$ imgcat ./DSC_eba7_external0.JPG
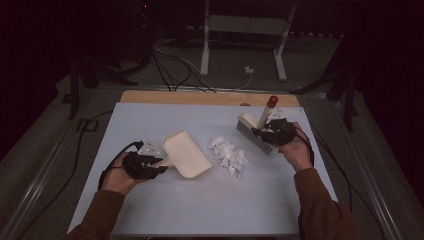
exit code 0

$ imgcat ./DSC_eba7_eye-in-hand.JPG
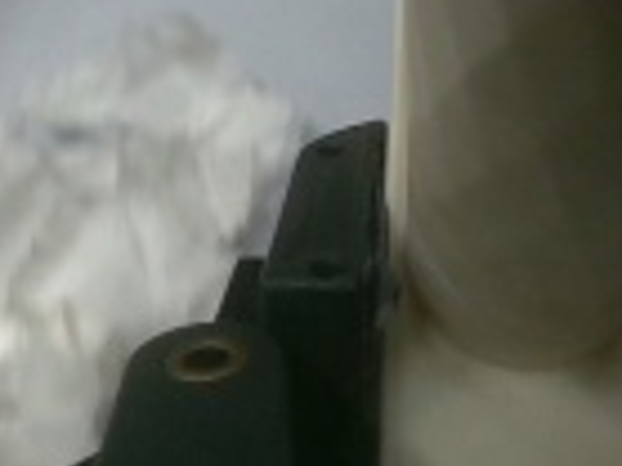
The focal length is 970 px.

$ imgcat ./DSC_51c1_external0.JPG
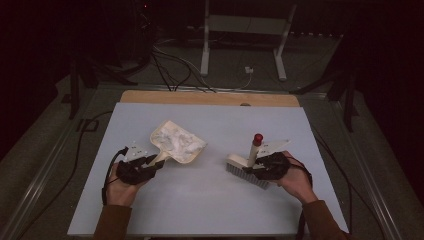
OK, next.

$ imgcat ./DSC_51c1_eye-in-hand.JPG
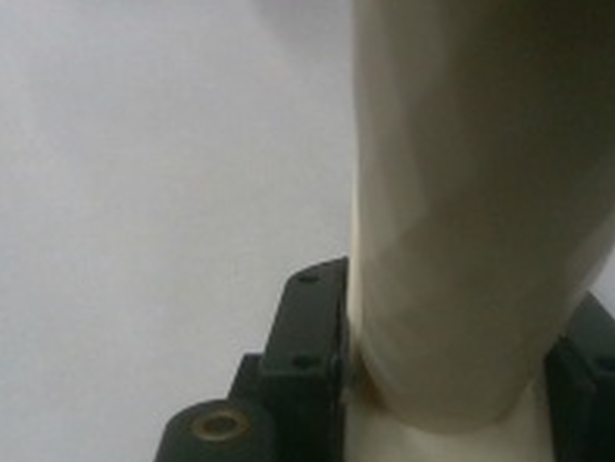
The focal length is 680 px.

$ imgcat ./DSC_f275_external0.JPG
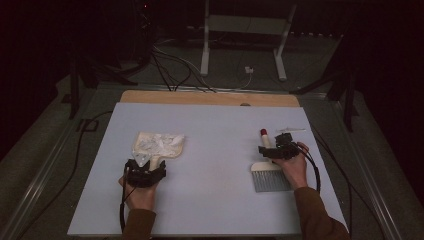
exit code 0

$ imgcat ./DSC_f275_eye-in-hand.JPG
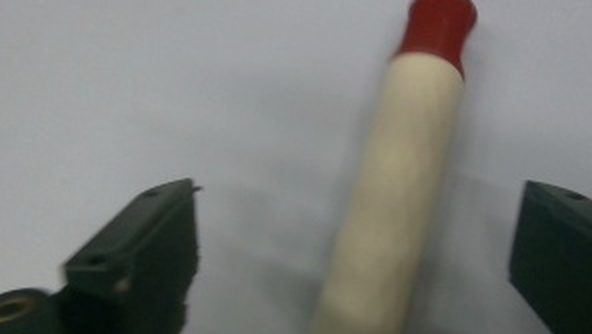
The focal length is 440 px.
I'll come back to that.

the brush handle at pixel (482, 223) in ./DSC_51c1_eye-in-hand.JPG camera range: 52 mm
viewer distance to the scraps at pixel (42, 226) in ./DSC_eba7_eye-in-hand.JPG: 211 mm
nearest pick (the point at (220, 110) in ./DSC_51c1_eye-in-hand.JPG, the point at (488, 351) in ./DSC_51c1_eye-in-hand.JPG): The point at (488, 351) in ./DSC_51c1_eye-in-hand.JPG
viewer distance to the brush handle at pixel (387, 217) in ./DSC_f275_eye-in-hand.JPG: 106 mm
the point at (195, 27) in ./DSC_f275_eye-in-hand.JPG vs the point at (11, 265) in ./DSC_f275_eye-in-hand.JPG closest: The point at (11, 265) in ./DSC_f275_eye-in-hand.JPG
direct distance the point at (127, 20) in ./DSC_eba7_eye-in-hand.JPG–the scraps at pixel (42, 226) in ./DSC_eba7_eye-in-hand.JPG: 98 mm
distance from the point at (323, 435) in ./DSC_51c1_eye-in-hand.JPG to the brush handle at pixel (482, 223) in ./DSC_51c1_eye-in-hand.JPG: 37 mm
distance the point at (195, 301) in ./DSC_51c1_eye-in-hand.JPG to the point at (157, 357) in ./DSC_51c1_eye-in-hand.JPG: 19 mm
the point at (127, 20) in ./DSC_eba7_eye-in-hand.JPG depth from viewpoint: 288 mm
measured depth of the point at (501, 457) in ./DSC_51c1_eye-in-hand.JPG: 79 mm
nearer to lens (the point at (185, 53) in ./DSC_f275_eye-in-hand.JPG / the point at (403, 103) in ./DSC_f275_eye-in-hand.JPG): The point at (403, 103) in ./DSC_f275_eye-in-hand.JPG
